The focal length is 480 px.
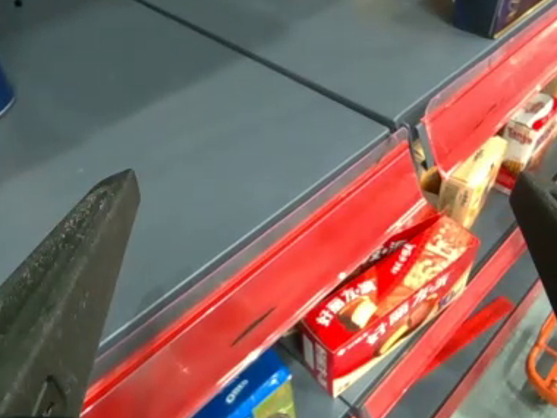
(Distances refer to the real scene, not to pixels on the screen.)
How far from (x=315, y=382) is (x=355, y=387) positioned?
0.150ft

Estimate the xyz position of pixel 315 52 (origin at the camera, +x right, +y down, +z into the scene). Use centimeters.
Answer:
(2.2, -9.2, 28.7)

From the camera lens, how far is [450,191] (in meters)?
0.594

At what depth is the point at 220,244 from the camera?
0.193m

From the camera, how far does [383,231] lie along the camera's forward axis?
236mm

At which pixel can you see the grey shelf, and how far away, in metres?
(214, 135), 0.239 metres

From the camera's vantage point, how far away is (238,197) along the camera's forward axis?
0.210 metres

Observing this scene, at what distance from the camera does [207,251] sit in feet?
0.626

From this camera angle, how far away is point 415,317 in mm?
555

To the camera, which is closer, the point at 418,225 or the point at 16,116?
the point at 16,116

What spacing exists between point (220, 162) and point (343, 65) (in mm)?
101

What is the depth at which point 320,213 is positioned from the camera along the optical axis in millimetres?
211

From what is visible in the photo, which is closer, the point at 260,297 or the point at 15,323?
the point at 15,323

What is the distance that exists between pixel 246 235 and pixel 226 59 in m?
0.136

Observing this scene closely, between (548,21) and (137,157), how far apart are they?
265 mm

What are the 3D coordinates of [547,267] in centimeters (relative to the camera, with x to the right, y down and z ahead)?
(6.0, 1.3, 10.7)

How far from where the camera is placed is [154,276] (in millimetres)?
184

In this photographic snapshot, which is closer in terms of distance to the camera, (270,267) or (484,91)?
(270,267)
